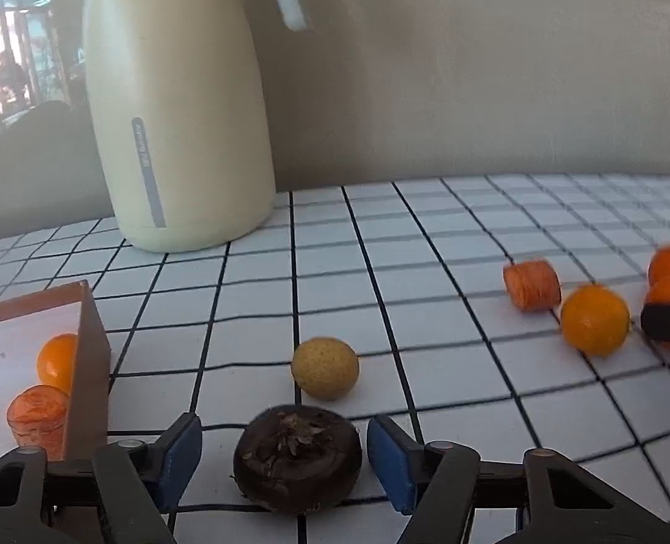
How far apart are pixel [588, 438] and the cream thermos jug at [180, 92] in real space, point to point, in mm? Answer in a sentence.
Pixel [588, 438] and the cream thermos jug at [180, 92] sit about 302 mm from each other.

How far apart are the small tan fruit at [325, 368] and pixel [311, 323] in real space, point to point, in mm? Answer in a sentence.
The small tan fruit at [325, 368] and pixel [311, 323] sit about 62 mm from each other.

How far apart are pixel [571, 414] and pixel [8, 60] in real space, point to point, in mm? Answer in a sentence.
Pixel [571, 414] and pixel [8, 60] sit about 560 mm from each other.

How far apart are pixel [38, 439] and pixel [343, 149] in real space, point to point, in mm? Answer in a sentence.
Pixel [38, 439] and pixel [343, 149] sit about 377 mm from each other.

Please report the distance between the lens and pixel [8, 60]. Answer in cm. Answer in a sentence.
In camera coordinates, pixel [8, 60] has a depth of 36.1 cm.

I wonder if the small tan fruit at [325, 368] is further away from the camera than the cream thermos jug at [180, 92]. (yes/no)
No.

